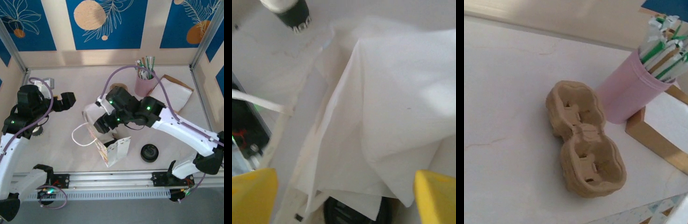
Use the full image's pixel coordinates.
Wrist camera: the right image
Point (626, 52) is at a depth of 0.818 m.
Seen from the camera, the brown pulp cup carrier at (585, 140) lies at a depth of 0.443 m.
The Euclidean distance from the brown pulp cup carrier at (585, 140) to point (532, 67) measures 0.226 m.
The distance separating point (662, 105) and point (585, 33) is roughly 0.294 m.
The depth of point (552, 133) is 0.503 m.
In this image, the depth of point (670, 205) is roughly 0.201 m.
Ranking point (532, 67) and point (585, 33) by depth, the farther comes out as point (585, 33).
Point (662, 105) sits 0.703 m from the camera.
